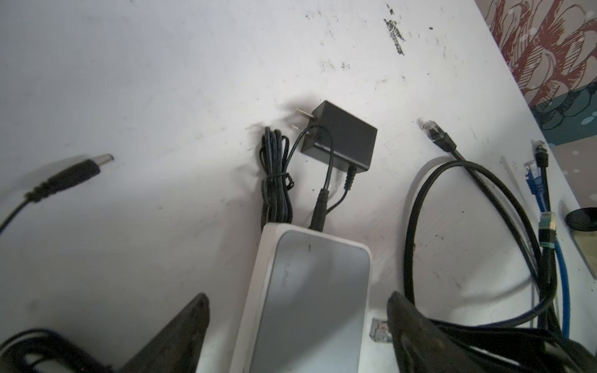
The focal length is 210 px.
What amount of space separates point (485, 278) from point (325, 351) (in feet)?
0.715

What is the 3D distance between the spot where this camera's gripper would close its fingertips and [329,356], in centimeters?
4.5

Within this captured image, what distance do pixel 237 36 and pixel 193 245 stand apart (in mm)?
150

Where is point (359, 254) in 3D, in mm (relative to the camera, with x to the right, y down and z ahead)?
(38, 42, 128)

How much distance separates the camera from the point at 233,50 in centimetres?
16.1

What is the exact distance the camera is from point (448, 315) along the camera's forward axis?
0.627 ft

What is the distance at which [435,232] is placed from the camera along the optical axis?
20.9cm

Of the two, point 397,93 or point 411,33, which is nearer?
point 397,93

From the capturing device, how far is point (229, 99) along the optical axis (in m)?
0.151

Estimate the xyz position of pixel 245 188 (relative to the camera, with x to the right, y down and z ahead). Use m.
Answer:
(-0.035, 0.005, 0.142)

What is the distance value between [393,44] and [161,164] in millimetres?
275

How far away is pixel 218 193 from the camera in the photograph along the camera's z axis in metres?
0.134

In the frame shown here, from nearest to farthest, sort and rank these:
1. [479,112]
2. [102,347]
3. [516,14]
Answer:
[102,347]
[479,112]
[516,14]

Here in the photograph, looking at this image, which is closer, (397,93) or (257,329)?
(257,329)

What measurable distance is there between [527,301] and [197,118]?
15.38 inches

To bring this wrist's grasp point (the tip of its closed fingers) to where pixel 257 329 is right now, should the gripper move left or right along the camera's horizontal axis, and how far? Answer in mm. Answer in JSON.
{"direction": "left", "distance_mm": 18}

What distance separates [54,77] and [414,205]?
26.8cm

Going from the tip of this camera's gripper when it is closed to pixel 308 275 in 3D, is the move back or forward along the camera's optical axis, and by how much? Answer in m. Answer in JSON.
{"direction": "forward", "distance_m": 0.019}

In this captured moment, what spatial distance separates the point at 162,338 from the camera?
0.222 feet

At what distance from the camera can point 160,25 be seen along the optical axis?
0.471 feet

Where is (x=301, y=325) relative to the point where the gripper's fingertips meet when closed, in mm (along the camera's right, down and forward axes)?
(3, 18, 14)

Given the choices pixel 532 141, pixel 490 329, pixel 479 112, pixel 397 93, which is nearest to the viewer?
pixel 490 329

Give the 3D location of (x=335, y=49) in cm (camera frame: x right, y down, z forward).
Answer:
(3.9, -12.3, 20.9)

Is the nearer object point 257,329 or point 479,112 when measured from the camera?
point 257,329

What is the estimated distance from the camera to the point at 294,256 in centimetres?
11.1

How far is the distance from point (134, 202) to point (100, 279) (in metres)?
0.037

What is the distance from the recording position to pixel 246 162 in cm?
14.6
